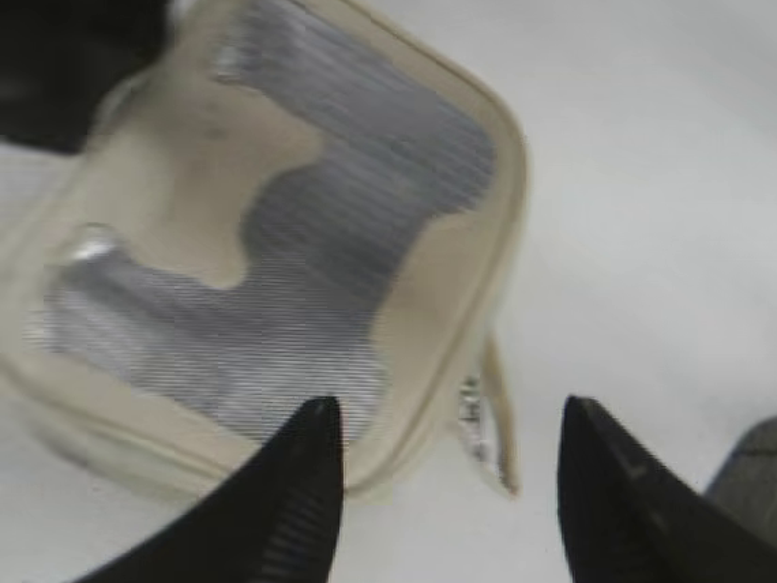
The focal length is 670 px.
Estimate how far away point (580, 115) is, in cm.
43.4
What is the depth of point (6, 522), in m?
0.320
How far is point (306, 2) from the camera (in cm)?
26.1
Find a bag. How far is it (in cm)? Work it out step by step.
Pixel: (273, 262)
Endpoints: (14, 231), (515, 231)
Span in the image = 515 - 14 = 501 px
Actual span ≈ 16.8 cm
Distance = focal length × actual span / span in the image = 670 × 16.8 / 501 = 22.5 cm
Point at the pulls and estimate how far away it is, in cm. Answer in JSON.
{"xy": [472, 410], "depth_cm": 36.3}
